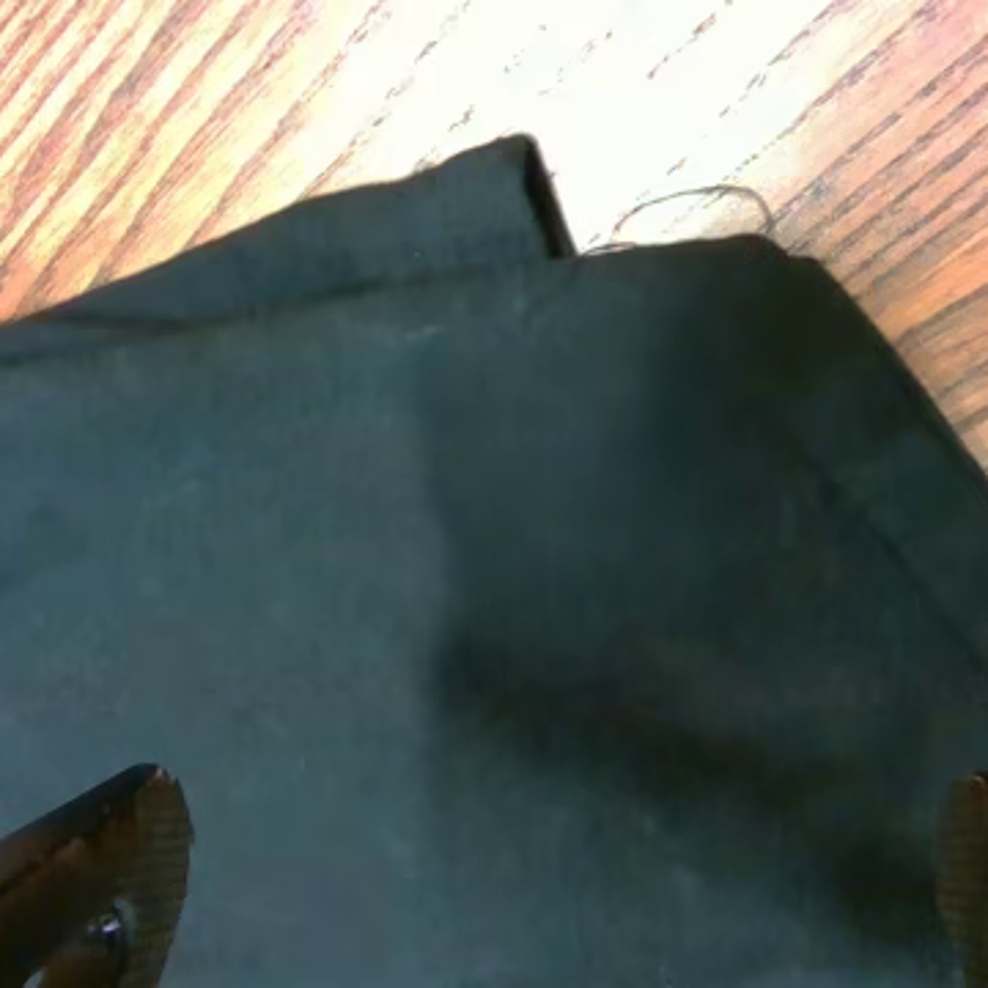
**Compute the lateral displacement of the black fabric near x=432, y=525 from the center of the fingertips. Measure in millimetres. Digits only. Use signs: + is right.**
-24

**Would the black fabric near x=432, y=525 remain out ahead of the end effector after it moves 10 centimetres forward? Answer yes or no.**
No

